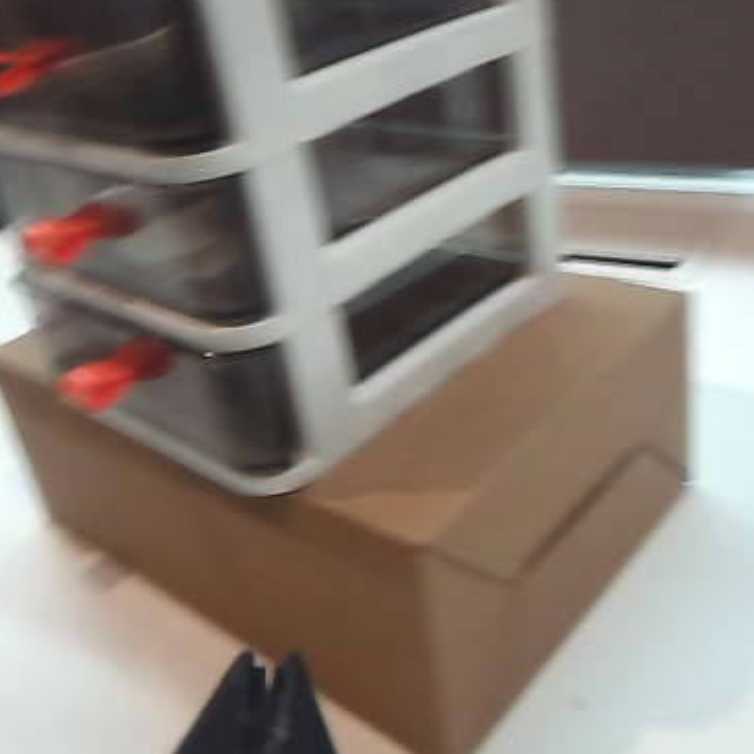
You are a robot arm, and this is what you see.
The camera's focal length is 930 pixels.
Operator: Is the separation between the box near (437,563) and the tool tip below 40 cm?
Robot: yep
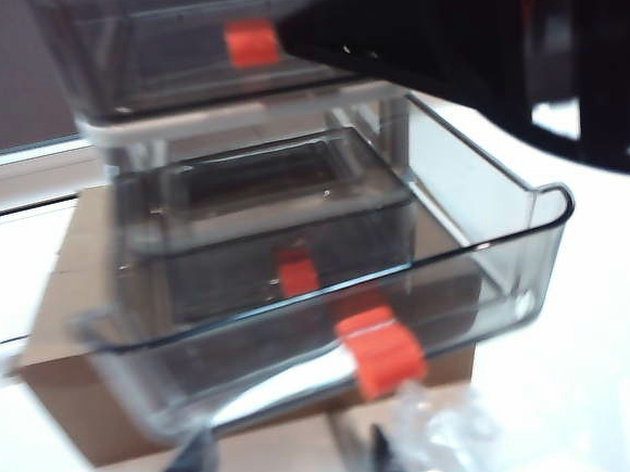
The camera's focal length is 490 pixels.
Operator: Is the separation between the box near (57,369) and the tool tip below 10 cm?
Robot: nope
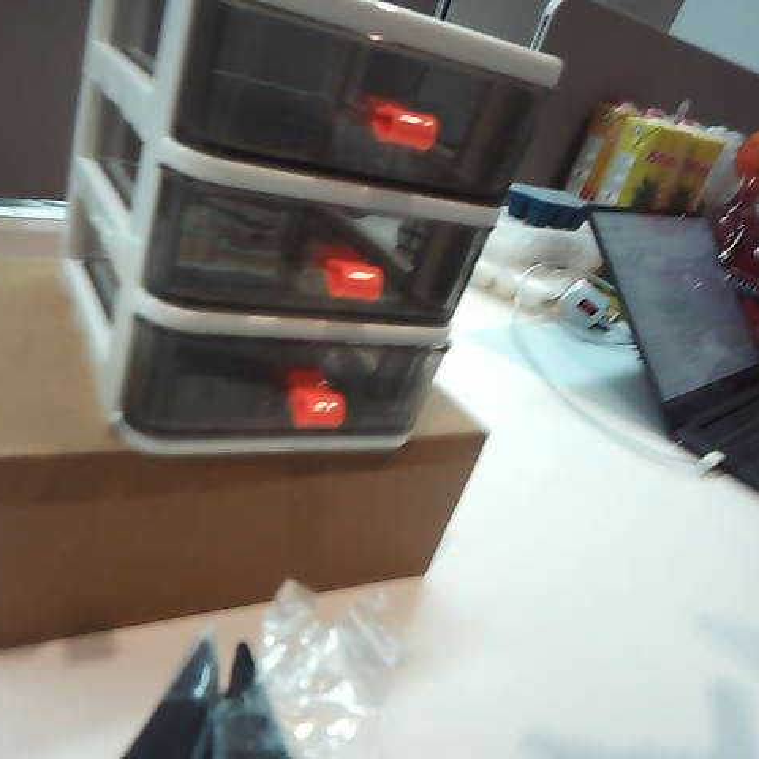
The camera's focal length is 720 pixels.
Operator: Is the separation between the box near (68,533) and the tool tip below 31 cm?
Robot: yep
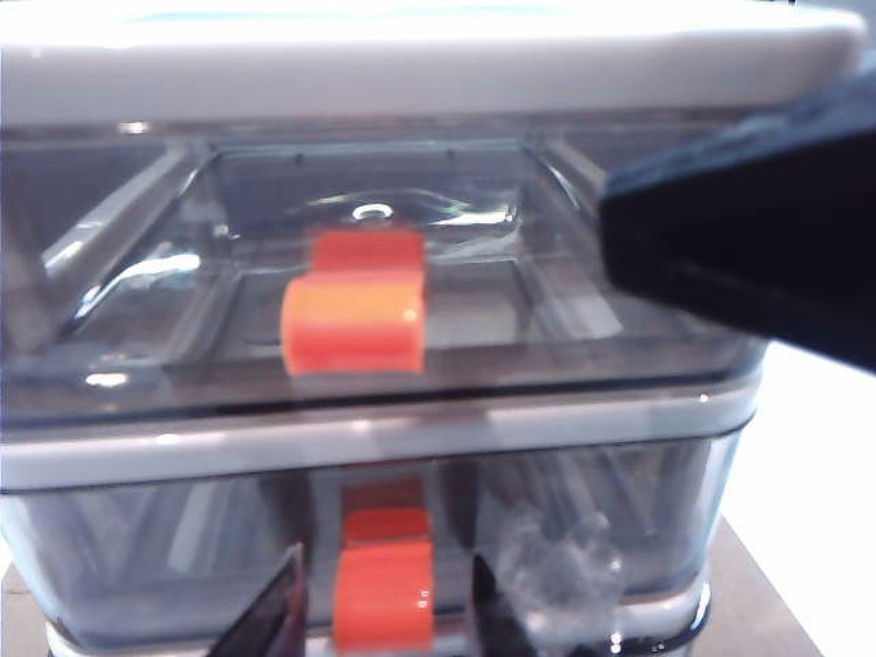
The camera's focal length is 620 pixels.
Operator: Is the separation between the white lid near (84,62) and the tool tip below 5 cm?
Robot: nope
